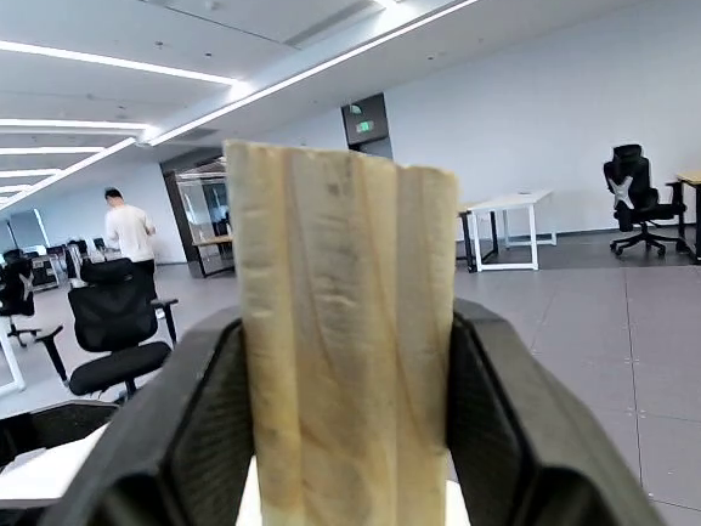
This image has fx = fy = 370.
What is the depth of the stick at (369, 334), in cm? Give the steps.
Actual size ≈ 4.1 cm
Edge pixels: (247, 334), (448, 334)
Size in the image = 448 - 247 = 201 px
Distance = focal length * actual size / size in the image = 370 * 4.1 / 201 = 7.5 cm
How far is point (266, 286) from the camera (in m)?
0.072
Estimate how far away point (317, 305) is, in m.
0.072
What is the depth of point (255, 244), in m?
0.070
